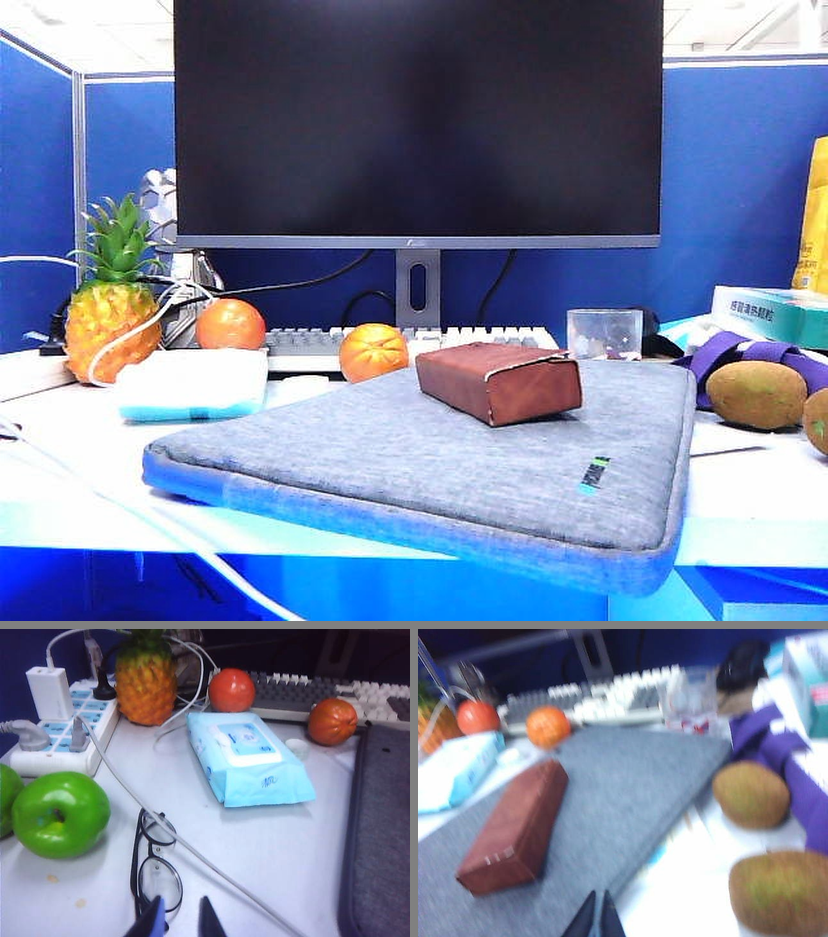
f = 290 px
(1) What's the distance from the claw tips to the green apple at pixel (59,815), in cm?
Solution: 21.0
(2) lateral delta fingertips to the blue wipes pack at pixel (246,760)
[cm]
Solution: right: 5.3
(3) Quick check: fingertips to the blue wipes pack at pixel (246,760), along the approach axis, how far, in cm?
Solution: 27.3
